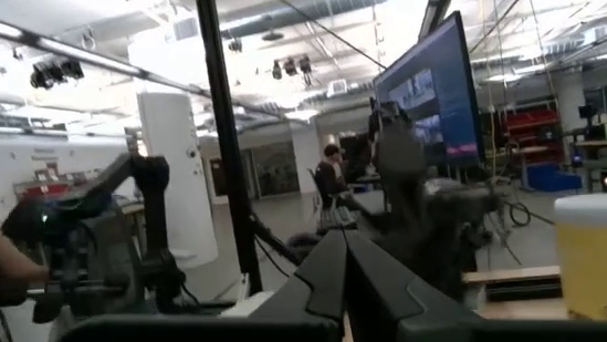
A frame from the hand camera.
Q1. How far away from the viewer does the spot at pixel (435,153) sit, in feet?
A1. 4.1

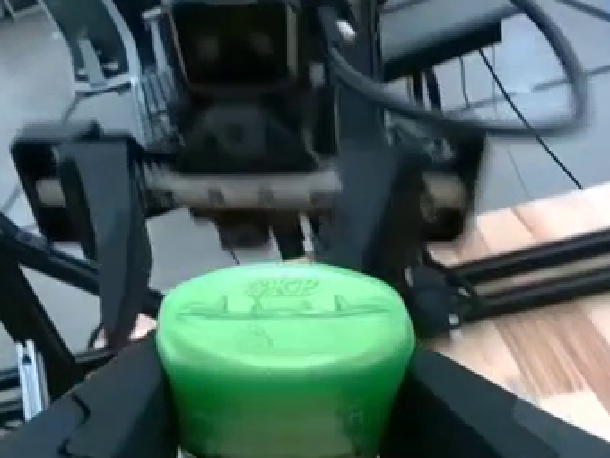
Q2. How far away from the viewer does the spot at pixel (205,187) sit, in feet?
A2. 0.8

